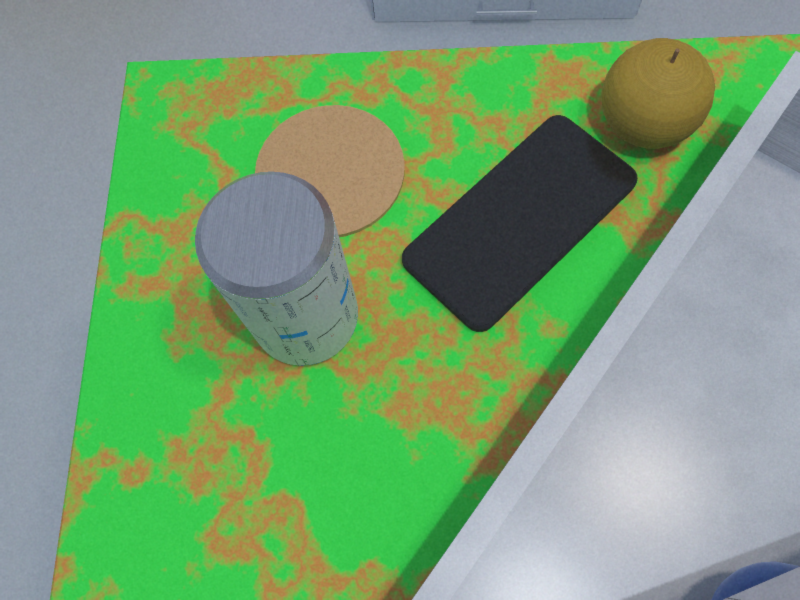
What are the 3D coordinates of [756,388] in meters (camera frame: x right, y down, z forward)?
(0.207, 0.051, 0.417)

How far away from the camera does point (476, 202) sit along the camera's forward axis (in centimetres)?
46.2

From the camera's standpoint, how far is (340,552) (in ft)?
1.305

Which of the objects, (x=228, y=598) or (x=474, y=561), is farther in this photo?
(x=228, y=598)

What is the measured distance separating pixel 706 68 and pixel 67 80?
1623 millimetres

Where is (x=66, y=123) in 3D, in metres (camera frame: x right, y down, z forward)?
(-0.762, -0.403, 1.641)

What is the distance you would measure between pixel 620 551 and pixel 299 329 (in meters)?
0.210

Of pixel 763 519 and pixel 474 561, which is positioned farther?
pixel 763 519

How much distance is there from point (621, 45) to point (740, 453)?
0.289 m

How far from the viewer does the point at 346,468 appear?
1.357ft

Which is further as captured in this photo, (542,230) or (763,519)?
(542,230)

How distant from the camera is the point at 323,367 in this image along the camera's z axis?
0.436m

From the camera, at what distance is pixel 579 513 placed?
0.397m

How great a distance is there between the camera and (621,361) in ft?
1.398

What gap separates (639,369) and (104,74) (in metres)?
1.617

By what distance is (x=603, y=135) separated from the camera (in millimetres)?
485

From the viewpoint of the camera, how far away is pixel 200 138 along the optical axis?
498 millimetres
